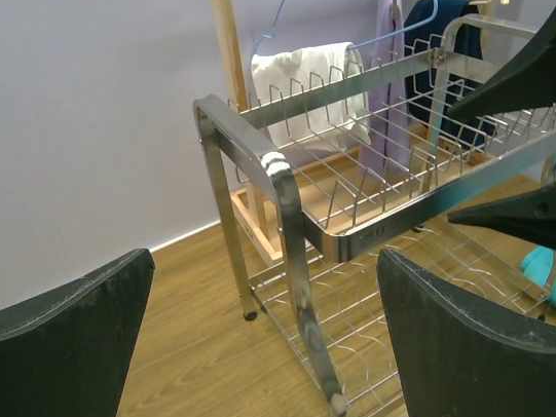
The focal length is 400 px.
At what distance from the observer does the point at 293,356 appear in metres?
0.63

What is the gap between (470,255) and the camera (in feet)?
2.46

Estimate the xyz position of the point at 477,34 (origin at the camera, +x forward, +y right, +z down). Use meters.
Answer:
(0.657, 0.330, -0.288)

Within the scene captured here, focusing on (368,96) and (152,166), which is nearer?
(368,96)

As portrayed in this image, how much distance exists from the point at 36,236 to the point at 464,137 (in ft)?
2.65

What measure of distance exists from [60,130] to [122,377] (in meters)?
0.65

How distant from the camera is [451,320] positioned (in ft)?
0.28

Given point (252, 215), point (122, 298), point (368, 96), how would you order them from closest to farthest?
1. point (122, 298)
2. point (368, 96)
3. point (252, 215)

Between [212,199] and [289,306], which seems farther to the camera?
[212,199]

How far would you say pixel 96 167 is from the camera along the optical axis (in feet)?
2.36

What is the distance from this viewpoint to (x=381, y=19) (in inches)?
23.84

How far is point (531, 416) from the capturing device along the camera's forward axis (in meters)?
0.06

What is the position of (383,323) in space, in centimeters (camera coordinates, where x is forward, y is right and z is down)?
(65.9, 17.4, 18.8)

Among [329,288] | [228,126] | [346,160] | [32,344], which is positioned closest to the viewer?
[32,344]

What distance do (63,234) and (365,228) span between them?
0.65 metres

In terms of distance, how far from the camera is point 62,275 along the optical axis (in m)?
0.79

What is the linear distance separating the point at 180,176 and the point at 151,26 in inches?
11.15

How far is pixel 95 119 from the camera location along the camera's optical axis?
67.9 cm

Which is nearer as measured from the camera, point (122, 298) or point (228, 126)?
point (122, 298)

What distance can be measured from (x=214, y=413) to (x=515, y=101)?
0.54m

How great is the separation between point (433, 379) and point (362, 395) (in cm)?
53.3

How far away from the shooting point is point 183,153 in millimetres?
792

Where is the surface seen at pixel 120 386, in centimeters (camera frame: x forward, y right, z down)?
(12.1, -4.8, 5.4)
